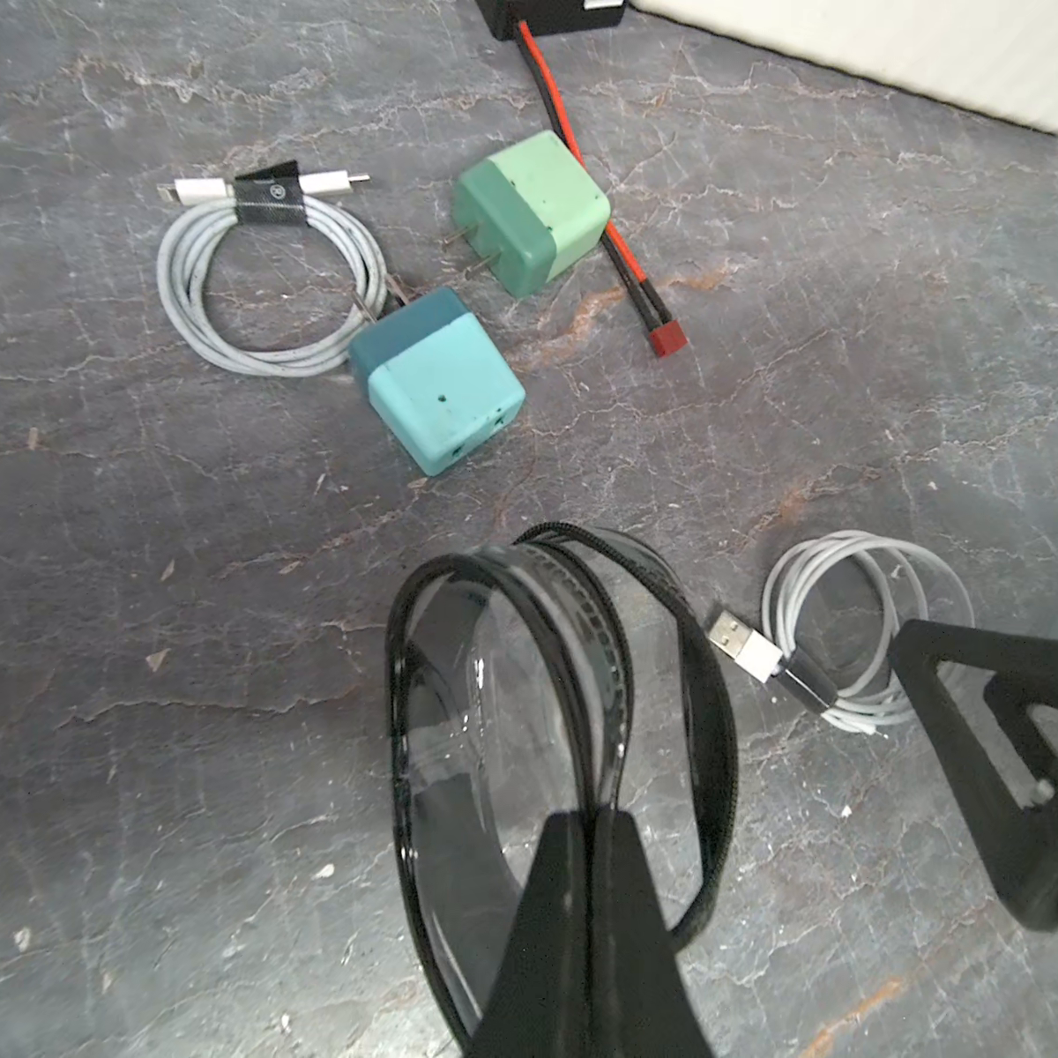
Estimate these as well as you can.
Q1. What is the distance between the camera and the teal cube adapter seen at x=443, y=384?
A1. 19.0cm

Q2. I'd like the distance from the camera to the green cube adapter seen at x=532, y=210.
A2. 21.4cm

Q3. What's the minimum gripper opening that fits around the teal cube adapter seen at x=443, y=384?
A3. 4.4cm

